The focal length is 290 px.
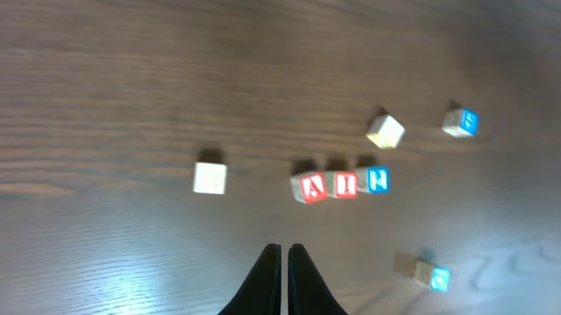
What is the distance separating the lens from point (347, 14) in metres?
0.38

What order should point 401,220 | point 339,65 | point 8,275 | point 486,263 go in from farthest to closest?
point 486,263
point 401,220
point 339,65
point 8,275

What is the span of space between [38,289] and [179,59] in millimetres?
266

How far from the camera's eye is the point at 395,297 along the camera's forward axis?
399 millimetres

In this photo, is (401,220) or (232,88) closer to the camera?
(232,88)

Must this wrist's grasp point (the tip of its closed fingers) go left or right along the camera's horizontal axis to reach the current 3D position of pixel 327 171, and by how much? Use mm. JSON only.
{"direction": "right", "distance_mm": 57}

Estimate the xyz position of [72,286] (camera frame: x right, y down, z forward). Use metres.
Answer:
(-0.208, 0.127, 0.277)

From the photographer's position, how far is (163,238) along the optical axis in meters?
0.30

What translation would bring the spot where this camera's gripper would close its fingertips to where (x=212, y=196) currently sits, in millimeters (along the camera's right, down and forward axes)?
(-79, 10, 226)

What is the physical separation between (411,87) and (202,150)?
0.31 m

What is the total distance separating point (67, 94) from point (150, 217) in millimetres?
147

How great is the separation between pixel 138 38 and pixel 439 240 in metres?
0.48

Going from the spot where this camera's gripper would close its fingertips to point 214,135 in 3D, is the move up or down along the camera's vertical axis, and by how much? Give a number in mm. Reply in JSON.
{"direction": "up", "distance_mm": 59}

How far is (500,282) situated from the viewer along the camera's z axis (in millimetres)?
466

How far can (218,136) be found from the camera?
0.33m

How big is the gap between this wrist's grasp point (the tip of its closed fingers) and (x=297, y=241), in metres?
0.27

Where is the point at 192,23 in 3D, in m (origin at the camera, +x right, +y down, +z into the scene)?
(-0.102, -0.151, 0.318)

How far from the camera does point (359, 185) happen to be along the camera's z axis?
1.208ft

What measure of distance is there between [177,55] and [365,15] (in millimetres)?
258

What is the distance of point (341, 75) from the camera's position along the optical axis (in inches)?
14.83

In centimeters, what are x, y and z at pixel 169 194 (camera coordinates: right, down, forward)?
(-12.3, 4.0, 30.7)

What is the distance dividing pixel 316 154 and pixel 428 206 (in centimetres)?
19.6

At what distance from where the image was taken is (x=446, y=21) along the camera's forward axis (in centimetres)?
43.8

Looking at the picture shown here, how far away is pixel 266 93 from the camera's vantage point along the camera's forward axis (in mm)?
344

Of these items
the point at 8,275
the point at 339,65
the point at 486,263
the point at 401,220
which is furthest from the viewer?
the point at 486,263

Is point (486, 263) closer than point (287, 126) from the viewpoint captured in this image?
No

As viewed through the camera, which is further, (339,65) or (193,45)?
(339,65)
